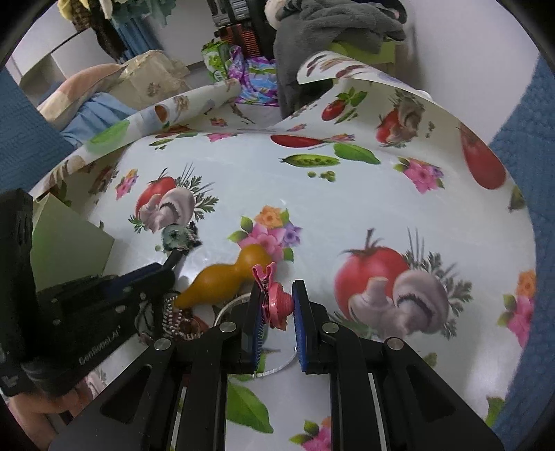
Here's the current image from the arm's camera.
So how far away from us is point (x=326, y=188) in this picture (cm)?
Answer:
That's 18.4 cm.
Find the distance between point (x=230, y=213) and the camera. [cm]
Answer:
19.2 cm from the camera.
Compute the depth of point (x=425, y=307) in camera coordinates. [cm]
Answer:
It's about 12.8 cm away.
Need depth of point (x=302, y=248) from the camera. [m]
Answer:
It's 0.168 m away.
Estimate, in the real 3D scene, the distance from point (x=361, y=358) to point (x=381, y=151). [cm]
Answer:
It comes to 20.6 cm.
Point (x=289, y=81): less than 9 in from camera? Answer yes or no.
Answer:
No.
